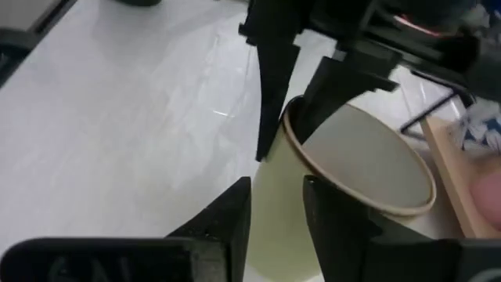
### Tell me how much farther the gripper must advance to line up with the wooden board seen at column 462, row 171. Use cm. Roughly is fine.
approximately 20 centimetres

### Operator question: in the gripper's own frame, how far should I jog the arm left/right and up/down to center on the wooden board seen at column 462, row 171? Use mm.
right: 266 millimetres, then down: 96 millimetres

